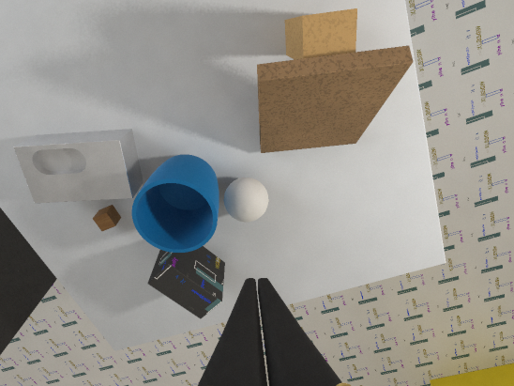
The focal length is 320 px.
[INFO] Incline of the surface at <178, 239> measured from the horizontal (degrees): 89°
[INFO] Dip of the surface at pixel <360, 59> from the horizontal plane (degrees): 41°
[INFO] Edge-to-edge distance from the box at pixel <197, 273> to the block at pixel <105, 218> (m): 0.072 metres
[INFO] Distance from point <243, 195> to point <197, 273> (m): 0.125 metres
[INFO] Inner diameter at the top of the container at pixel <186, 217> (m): 0.085 metres
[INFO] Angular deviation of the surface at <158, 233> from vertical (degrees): 1°
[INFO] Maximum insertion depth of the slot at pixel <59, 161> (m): 0.011 metres
